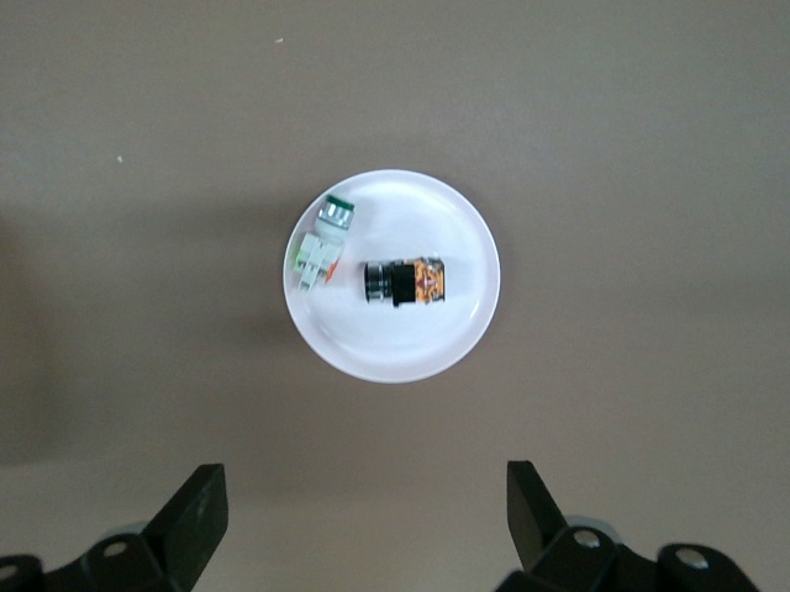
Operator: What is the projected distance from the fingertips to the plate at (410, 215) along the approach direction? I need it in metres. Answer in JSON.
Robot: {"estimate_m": 0.257}
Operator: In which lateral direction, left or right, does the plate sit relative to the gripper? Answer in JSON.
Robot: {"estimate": "right"}
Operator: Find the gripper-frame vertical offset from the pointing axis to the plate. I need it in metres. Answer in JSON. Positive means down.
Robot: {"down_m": -0.101}
